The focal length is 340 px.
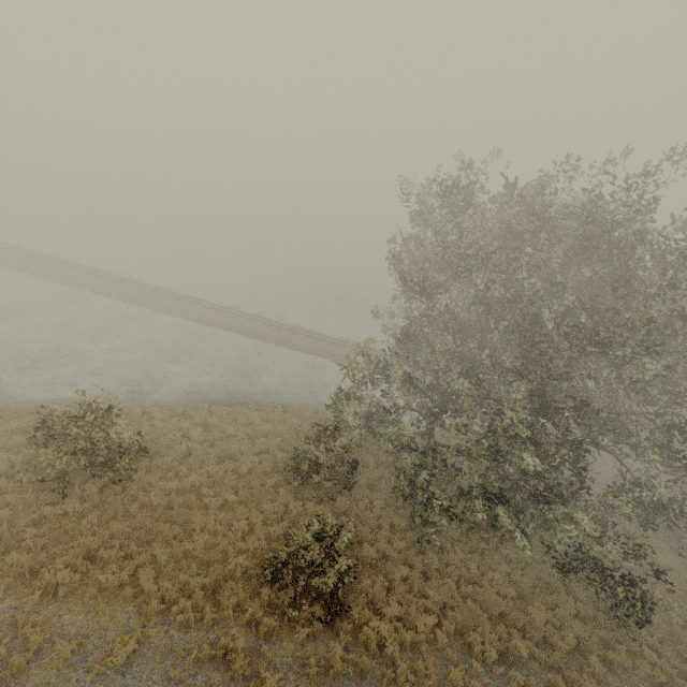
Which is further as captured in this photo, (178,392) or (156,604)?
(178,392)

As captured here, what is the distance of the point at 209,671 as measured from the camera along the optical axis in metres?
8.33

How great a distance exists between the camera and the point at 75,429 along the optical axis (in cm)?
1085

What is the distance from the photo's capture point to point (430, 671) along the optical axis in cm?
977

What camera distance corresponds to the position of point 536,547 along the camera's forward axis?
1608 cm

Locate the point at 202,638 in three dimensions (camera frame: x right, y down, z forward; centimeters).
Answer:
(-366, 765, 891)

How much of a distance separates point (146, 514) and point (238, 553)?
3.31 metres

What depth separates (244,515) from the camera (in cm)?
1256

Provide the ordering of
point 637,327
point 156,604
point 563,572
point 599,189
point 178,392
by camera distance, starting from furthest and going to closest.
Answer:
point 178,392 > point 563,572 > point 599,189 > point 637,327 > point 156,604

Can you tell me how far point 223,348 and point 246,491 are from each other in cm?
1636

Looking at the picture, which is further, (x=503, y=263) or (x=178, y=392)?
(x=178, y=392)

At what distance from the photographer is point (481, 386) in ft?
45.0

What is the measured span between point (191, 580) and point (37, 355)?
653 inches

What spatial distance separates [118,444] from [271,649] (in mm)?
7525

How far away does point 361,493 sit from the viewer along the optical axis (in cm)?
1614

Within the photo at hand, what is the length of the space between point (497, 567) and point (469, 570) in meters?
1.49

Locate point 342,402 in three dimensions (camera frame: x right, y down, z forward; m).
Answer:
(-0.02, 2.59, 15.19)

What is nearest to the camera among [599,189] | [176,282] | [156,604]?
[156,604]

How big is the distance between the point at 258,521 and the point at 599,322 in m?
13.4

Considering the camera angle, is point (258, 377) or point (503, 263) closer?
point (503, 263)

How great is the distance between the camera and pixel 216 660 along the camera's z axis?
857cm

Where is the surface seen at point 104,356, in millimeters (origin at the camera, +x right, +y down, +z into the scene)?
(-14612, 821, 21016)
